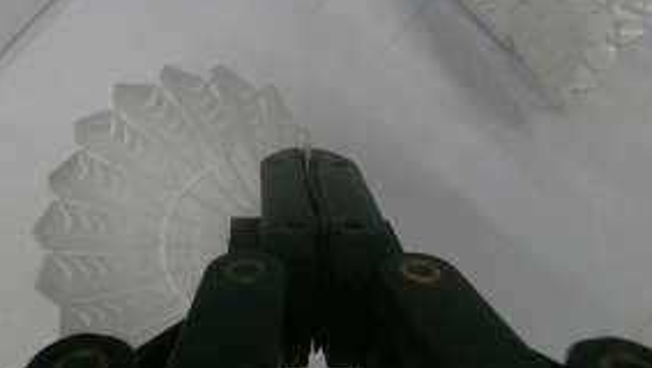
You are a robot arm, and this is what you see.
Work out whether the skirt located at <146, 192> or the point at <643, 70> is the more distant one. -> the point at <643, 70>
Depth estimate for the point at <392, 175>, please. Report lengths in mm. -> around 179 mm
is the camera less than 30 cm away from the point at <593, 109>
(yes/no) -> yes
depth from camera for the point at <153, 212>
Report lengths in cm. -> around 15.7 cm
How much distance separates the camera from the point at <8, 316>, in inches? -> around 6.8 in
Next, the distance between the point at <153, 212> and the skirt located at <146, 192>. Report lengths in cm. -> around 0.7 cm
